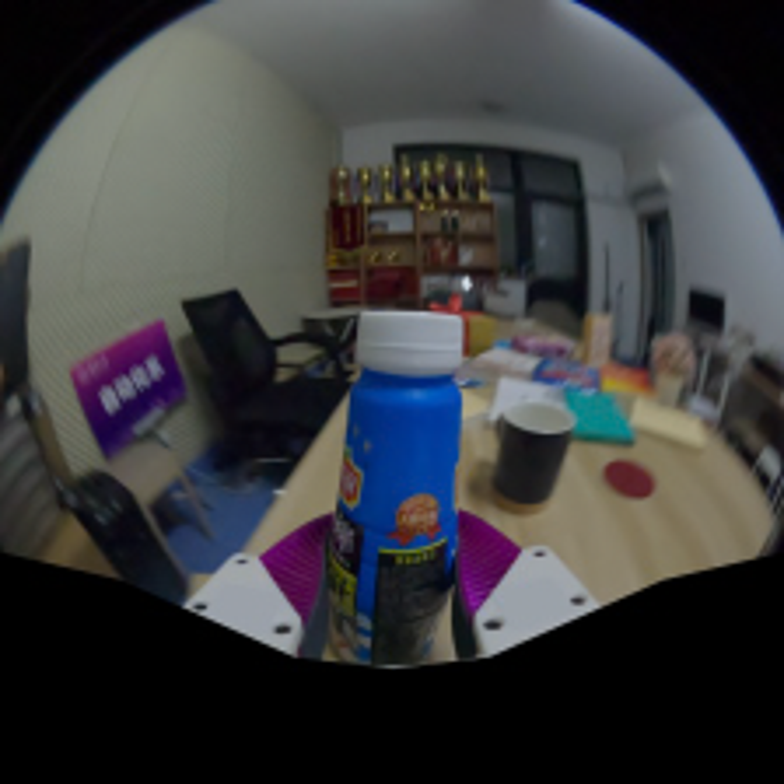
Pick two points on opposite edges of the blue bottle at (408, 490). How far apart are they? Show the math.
True size ≈ 3.5 cm
Endpoints: (341, 479), (451, 497)
Size in the image = sqrt((451 - 341)^2 + (497 - 479)^2) = 111 px
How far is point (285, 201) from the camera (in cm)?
200.6
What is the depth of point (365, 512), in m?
0.088
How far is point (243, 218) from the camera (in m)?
1.575
